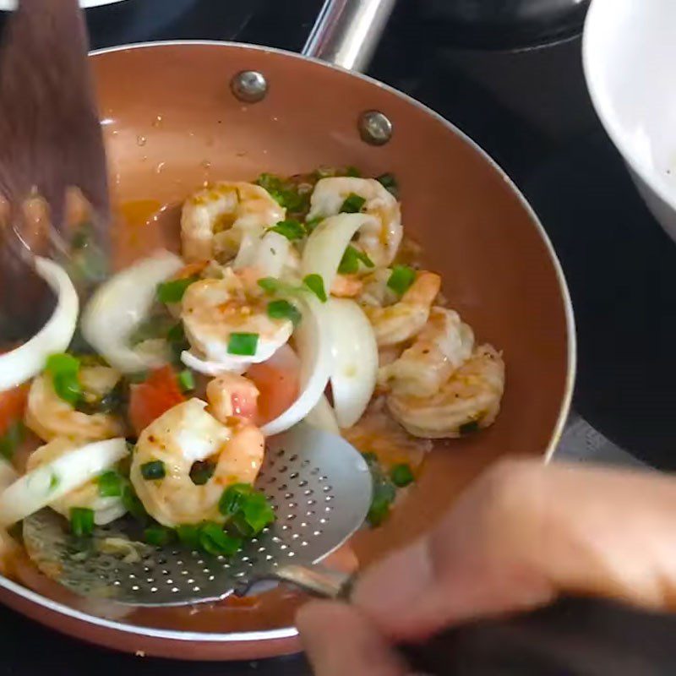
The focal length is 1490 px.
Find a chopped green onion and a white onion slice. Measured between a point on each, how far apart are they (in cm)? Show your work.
Chopped green onion: pixel (65, 377), depth ≈ 50.4 cm
White onion slice: pixel (308, 365), depth ≈ 51.7 cm
Gap in the image plane ≈ 8.2 cm
Depth gap = 51.7 − 50.4 = 1.3 cm
Distance = √(gap in the image plane² + depth gap²) = √(8.2² + 1.3²) = 8.3 cm
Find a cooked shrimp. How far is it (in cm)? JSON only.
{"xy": [188, 449], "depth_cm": 47.9}
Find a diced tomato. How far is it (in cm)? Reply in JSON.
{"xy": [274, 387], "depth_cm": 51.5}
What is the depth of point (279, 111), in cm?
59.7
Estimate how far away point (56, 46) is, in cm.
49.3
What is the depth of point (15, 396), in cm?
51.1
